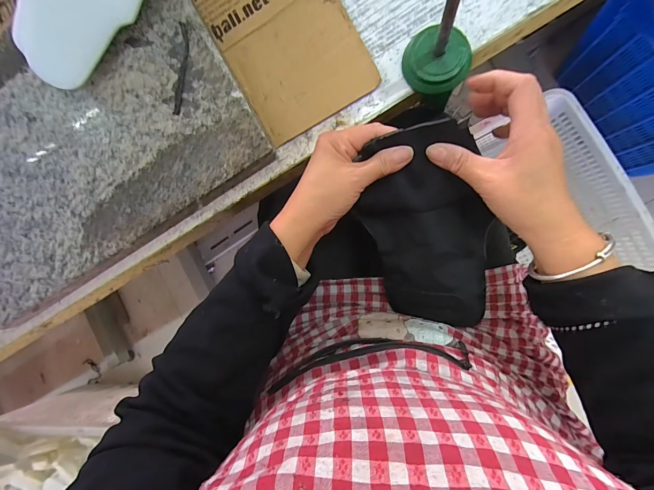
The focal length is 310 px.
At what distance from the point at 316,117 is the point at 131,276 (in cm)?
30.5

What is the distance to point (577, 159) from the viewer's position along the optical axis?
795 millimetres

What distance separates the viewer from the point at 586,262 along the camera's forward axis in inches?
9.54

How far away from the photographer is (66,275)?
0.353 metres

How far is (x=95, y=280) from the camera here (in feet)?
1.243

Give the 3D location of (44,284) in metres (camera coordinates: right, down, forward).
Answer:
(-0.326, 0.046, 0.360)

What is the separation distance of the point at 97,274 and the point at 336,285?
28.8 cm

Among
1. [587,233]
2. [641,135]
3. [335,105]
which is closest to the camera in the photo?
[587,233]

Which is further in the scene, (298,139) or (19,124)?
(19,124)

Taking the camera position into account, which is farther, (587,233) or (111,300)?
(111,300)

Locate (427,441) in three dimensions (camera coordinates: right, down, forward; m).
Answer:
(0.053, 0.103, 0.164)

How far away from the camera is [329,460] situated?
0.513 feet

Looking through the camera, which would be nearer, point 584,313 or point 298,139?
point 584,313

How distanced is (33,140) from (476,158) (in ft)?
1.575

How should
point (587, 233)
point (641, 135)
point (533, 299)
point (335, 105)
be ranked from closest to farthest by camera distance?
1. point (587, 233)
2. point (533, 299)
3. point (335, 105)
4. point (641, 135)

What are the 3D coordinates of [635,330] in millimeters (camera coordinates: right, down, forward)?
(227, 63, 230)

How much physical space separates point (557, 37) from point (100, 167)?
4.081ft

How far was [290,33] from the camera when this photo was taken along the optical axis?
1.069ft

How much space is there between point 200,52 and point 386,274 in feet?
1.022

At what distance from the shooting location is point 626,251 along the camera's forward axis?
0.795 meters

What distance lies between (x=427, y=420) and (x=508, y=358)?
217 mm

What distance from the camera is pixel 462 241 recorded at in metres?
0.320

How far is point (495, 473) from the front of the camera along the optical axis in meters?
0.148
